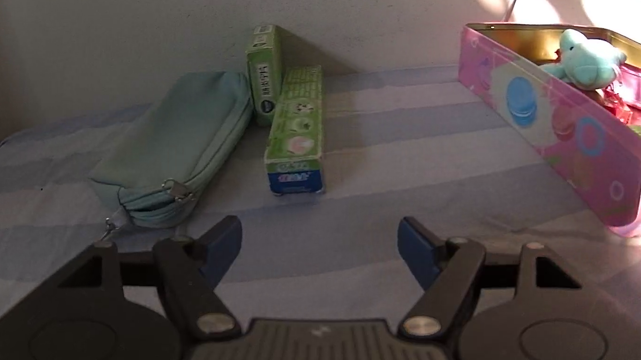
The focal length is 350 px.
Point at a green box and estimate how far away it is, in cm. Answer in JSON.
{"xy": [296, 135], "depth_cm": 26.4}
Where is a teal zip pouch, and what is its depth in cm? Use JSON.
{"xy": [156, 172], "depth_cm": 24.1}
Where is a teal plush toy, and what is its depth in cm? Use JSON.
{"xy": [588, 63], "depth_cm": 28.1}
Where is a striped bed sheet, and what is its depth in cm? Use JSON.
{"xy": [416, 145], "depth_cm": 29.5}
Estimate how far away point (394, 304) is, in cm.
16.9
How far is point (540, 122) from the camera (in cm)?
25.7
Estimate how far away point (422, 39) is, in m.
0.454
